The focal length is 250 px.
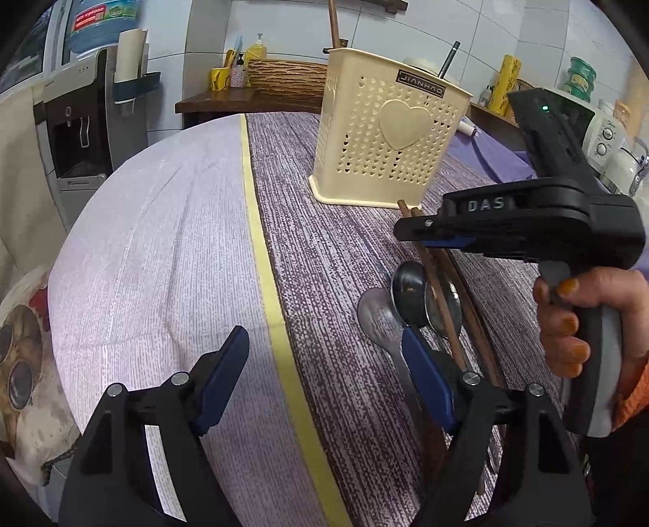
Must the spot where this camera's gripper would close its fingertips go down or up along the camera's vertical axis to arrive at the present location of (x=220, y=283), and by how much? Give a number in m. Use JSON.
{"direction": "up", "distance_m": 0.020}

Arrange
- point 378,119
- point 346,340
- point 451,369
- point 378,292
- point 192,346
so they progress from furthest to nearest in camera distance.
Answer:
1. point 378,119
2. point 378,292
3. point 346,340
4. point 192,346
5. point 451,369

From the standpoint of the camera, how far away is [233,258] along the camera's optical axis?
176mm

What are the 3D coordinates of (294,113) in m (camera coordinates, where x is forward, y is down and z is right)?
(0.495, -0.338, -0.069)

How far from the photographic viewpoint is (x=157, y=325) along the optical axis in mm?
124

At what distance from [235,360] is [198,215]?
15.9cm

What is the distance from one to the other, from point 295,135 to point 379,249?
0.29 metres

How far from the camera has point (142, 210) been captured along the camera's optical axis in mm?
195

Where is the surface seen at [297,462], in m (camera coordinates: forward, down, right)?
(0.091, 0.096, -0.013)

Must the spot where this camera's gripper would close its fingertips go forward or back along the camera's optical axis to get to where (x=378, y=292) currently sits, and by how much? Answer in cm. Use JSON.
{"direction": "forward", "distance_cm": 4.0}

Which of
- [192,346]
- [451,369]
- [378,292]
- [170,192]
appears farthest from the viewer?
[170,192]

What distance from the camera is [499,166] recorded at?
25.48 inches

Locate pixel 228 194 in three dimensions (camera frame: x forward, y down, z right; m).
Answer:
(0.233, -0.068, -0.098)

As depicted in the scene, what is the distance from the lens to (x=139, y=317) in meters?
0.12

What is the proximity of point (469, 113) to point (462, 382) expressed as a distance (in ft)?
4.86

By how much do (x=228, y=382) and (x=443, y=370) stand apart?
7.7cm

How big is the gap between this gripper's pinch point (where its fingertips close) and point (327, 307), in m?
0.03

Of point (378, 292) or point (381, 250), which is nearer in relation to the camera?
point (378, 292)

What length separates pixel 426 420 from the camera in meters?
0.11

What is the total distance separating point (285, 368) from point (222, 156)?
0.929 feet

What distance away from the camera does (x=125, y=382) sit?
0.308ft

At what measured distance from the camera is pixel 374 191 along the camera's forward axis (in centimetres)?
25.4

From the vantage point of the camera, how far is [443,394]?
0.07 metres

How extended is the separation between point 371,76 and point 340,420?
24.2 cm

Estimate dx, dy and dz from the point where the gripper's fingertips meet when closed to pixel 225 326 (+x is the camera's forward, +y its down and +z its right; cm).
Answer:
(0.6, 0.4, -5.9)

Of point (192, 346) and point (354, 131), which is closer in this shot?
point (192, 346)

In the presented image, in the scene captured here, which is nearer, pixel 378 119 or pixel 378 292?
pixel 378 292
